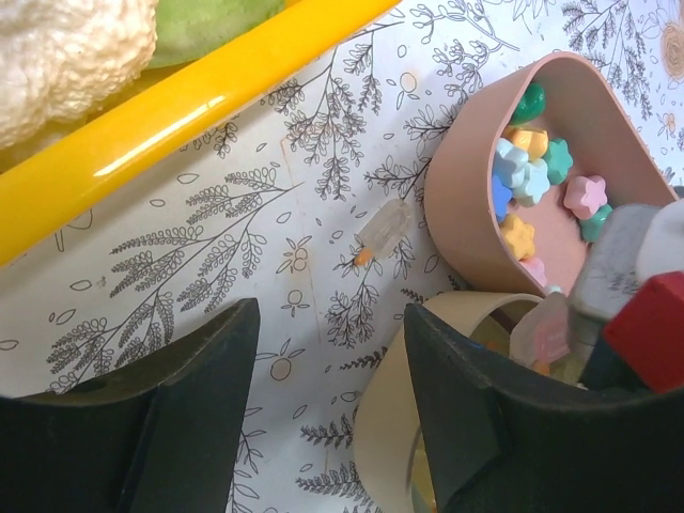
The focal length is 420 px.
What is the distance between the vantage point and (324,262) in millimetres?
167

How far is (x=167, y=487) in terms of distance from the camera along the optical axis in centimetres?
7.2

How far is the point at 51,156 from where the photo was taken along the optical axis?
7.2cm

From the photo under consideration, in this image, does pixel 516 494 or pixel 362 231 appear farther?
pixel 362 231

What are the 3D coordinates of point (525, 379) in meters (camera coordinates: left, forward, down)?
(-0.037, 0.080, 0.023)

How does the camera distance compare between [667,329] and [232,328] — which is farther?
[232,328]

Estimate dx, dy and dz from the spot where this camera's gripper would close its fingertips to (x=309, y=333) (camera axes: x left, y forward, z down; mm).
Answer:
(8, 14, 11)

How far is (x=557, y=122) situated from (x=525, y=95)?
0.03m

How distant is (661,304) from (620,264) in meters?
0.03

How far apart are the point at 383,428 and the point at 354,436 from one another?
0.069 ft

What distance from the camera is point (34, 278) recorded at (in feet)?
0.40

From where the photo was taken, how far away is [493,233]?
15.2cm

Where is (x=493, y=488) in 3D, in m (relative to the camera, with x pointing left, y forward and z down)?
(-0.027, 0.069, 0.038)

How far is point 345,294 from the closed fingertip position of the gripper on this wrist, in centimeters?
2.3

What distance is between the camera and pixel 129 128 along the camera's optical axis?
7.7cm

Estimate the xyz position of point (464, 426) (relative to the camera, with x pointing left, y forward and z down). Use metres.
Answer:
(-0.025, 0.081, 0.032)

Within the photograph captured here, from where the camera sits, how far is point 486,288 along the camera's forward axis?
0.18m

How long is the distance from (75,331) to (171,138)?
80 mm

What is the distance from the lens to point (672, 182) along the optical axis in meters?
0.30

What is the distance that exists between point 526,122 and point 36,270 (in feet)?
0.68

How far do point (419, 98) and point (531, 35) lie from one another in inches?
3.63

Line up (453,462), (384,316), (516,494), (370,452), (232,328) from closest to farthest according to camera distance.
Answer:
(516,494), (453,462), (232,328), (370,452), (384,316)

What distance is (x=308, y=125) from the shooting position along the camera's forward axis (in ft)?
0.54

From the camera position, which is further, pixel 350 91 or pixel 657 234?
pixel 350 91

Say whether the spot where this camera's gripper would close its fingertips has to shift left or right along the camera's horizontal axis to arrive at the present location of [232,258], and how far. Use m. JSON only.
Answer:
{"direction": "left", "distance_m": 0.035}

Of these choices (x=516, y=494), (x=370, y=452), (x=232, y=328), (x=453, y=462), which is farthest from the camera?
(x=370, y=452)

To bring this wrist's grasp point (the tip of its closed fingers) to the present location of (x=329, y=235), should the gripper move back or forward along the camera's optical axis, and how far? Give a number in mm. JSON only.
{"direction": "forward", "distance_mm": 19}
